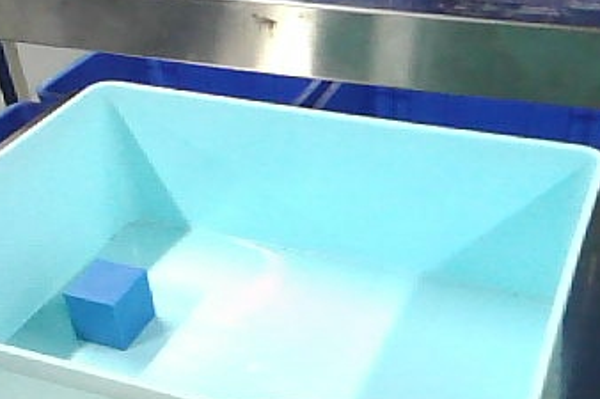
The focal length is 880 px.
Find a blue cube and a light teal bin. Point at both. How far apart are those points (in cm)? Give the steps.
Blue cube: at (109, 300), depth: about 48.0 cm
Light teal bin: at (334, 256), depth: about 56.1 cm
Difference across the image: about 12.8 cm
Depth difference = 56.1 - 48.0 = 8.1 cm
Straight-line distance = sqrt(difference across the image^2 + depth difference^2) = sqrt(12.8^2 + 8.1^2) = 15.1 cm
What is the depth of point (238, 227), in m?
0.579
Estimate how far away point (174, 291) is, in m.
0.538
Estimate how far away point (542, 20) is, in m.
0.614
